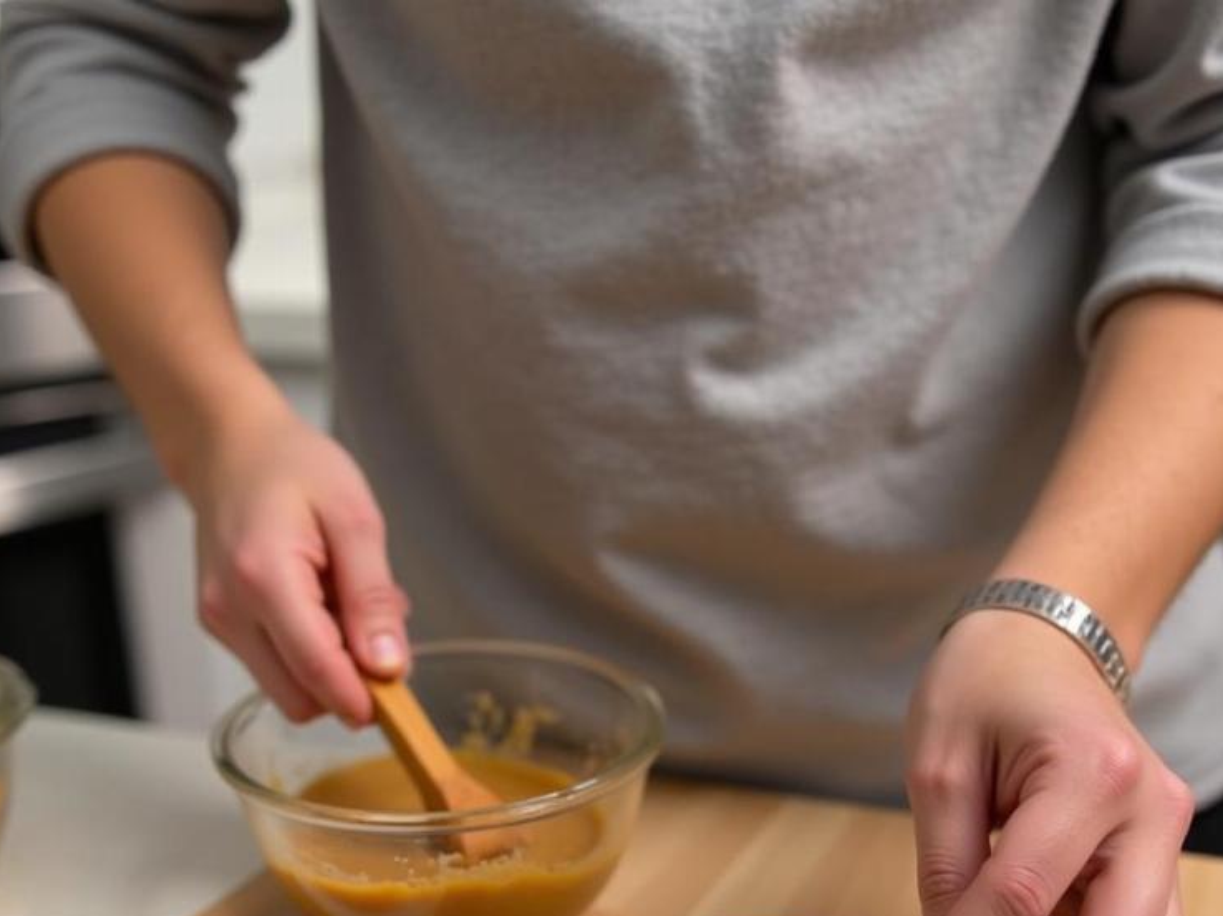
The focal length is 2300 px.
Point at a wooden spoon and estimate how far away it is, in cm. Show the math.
Pixel: (438, 769)
Opposite edges: (372, 678), (497, 853)
Size in pixels = sqrt((497 - 372)^2 + (853 - 678)^2) = 215 px
Actual size ≈ 7.8 cm
Distance = focal length * actual size / size in pixels = 2300 * 7.8 / 215 = 83.4 cm
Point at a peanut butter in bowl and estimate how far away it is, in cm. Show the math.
Pixel: (439, 860)
Opposite edges: (261, 847), (652, 761)
Size in pixels = sqrt((652 - 261)^2 + (847 - 761)^2) = 400 px
Actual size ≈ 14.3 cm
Distance = focal length * actual size / size in pixels = 2300 * 14.3 / 400 = 82.2 cm
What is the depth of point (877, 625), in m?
0.951
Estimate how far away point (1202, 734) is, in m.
0.992
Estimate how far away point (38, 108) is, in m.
0.950
